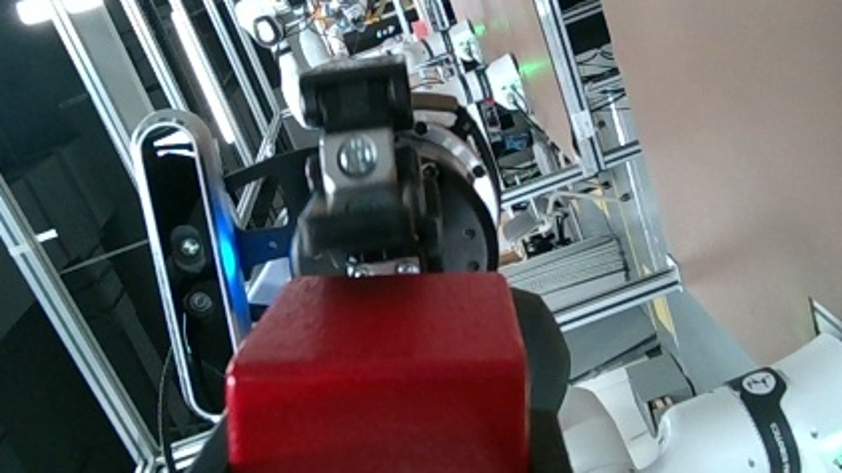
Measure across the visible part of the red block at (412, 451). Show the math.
True size: about 4.7 cm
Edges: (233, 456), (526, 449)
Size in the image = sqrt((526 - 233)^2 + (456 - 449)^2) = 293 px
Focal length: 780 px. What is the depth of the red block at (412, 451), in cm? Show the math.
Depth = focal length * true size / size in the image = 780 * 4.7 / 293 = 12.5 cm
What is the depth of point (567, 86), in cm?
208.2
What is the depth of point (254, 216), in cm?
26.2
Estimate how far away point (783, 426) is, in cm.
86.5
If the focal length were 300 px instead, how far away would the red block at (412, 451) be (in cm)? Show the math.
Depth = focal length * true size / size in the image = 300 * 4.7 / 293 = 4.8 cm
